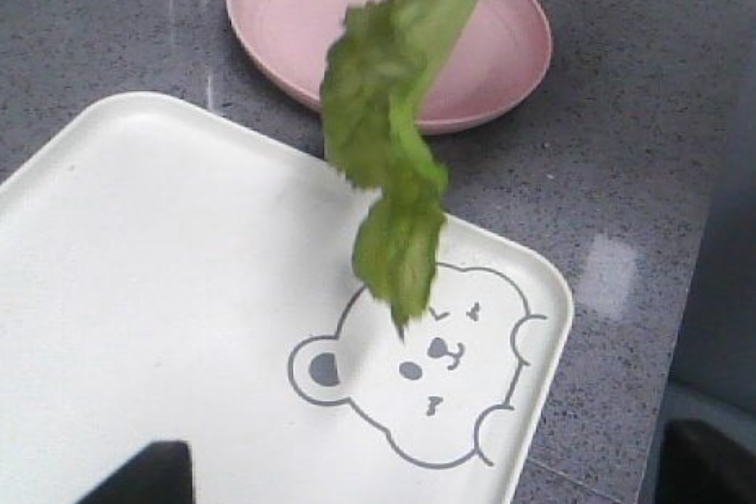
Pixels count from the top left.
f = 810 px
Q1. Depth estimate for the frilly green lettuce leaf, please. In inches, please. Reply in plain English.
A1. Judging by eye, the frilly green lettuce leaf is 10.0 inches from the camera.

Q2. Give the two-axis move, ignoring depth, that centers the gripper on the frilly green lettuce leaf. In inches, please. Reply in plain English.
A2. The gripper is lined up with the frilly green lettuce leaf once it moves 0.2 inches left and 1.9 inches up.

